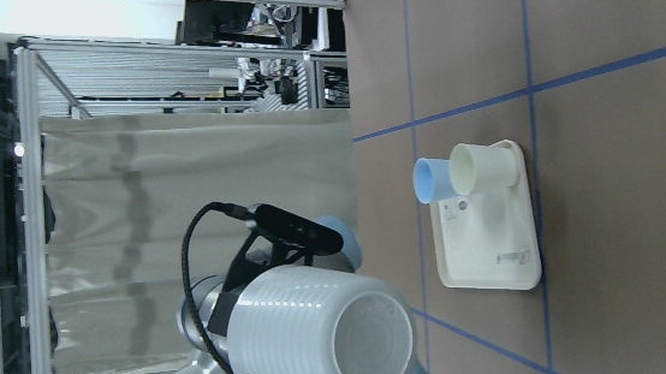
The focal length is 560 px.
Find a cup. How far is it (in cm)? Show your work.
Pixel: (479, 168)
Opposite edges: (450, 168), (518, 168)
Span in the image = 518 - 450 = 68 px
Actual span ≈ 10.1 cm
Depth = focal length · actual span / span in the image = 560 · 10.1 / 68 = 83.2 cm
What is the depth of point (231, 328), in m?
0.350
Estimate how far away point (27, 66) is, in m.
1.780
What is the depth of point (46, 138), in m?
1.770
